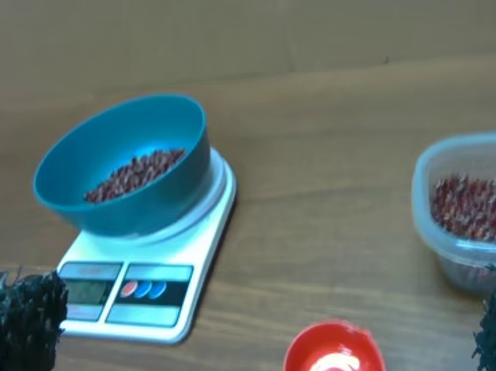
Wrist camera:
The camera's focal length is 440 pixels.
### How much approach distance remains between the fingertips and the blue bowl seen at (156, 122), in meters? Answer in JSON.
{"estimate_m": 0.374}

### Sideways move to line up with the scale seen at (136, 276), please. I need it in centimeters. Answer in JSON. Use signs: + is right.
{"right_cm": -12.9}

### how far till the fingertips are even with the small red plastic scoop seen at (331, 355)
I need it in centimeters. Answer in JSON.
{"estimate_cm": 13.1}

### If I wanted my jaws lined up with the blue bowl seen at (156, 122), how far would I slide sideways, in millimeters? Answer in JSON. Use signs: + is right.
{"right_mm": -139}

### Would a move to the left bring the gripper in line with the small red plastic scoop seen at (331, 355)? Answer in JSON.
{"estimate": false}

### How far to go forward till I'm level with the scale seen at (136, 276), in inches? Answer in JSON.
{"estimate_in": 8.9}

